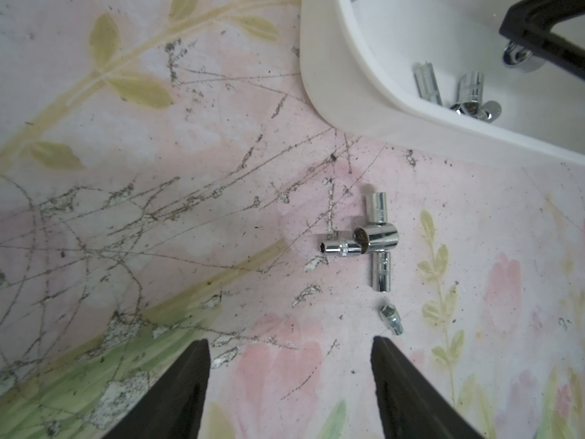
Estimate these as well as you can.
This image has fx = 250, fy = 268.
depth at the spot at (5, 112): 10.6 centimeters
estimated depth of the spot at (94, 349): 11.5 centimeters
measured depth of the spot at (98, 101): 11.9 centimeters
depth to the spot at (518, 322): 23.4 centimeters
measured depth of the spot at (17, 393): 10.5 centimeters
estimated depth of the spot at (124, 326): 12.0 centimeters
